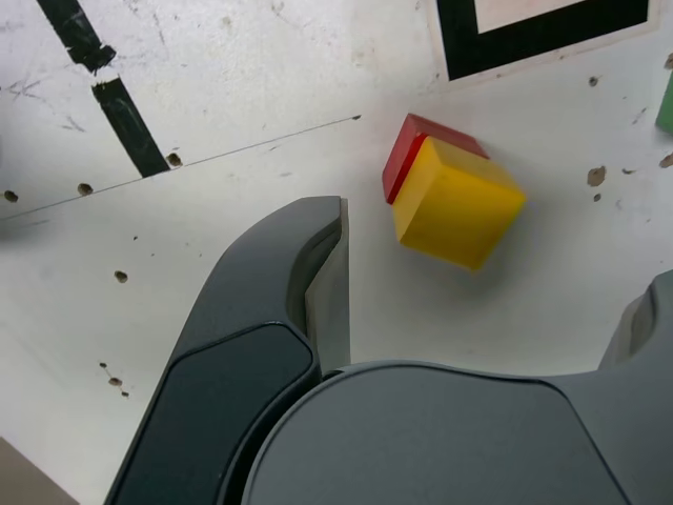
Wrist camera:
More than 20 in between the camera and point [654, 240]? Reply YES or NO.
NO

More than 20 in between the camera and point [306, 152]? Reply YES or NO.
NO

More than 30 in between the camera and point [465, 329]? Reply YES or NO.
NO

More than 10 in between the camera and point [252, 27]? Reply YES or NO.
NO

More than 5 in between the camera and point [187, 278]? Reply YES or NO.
YES

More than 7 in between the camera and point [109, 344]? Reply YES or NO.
YES

